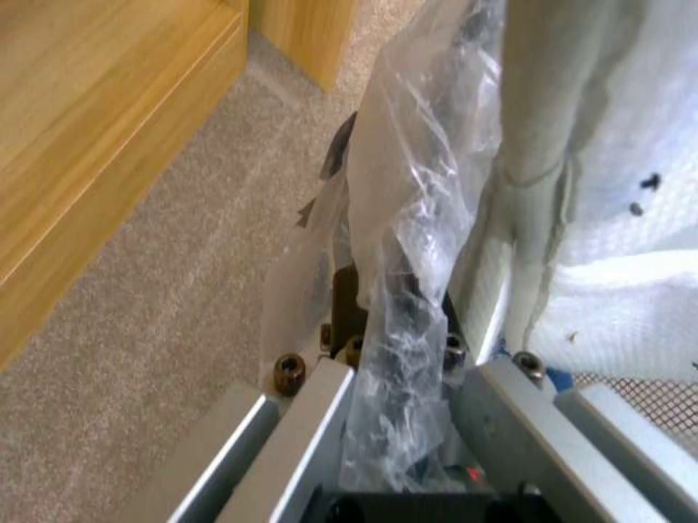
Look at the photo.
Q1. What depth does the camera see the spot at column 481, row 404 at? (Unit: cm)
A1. 8.9 centimeters or so.

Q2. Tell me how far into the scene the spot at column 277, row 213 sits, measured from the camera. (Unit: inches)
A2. 20.4 inches, roughly.

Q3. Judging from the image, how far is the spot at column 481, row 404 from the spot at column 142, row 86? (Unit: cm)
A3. The distance is about 45.7 centimeters.

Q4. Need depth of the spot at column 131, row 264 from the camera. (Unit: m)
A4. It's roughly 0.433 meters from the lens.

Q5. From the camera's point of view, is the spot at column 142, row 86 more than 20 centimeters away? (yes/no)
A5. Yes.

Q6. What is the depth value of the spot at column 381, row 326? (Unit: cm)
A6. I'd say 9.8 centimeters.

